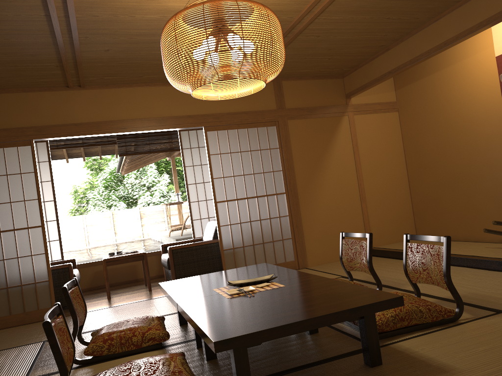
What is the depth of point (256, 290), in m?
2.97
